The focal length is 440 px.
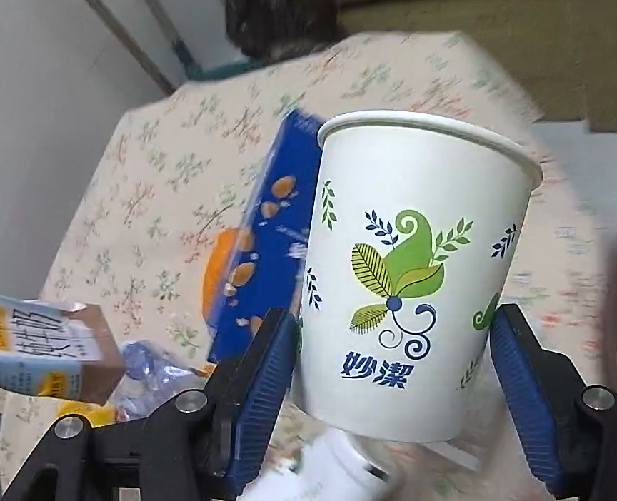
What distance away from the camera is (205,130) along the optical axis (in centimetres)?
45.9

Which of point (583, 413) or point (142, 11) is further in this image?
point (142, 11)

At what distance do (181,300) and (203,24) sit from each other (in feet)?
2.42

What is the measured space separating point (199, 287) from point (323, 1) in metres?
0.60

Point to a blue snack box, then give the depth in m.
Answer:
[268,238], 0.276 m

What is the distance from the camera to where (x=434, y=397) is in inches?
3.51

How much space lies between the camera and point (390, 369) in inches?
3.44

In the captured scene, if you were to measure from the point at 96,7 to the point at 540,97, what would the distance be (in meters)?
0.71

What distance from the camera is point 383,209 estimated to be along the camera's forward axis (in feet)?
0.28

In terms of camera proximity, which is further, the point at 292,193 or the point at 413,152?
the point at 292,193

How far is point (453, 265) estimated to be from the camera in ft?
0.28

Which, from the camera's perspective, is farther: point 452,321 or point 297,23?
point 297,23

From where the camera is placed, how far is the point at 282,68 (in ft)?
1.48

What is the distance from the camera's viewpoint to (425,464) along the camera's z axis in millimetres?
244

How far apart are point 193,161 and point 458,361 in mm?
406

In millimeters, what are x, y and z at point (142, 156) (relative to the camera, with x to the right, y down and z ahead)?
(-200, -104, 489)

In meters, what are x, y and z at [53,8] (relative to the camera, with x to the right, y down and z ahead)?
(-0.441, -0.368, 0.554)

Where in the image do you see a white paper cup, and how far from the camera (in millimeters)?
(414, 273), 84 millimeters

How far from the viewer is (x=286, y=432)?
0.29 metres
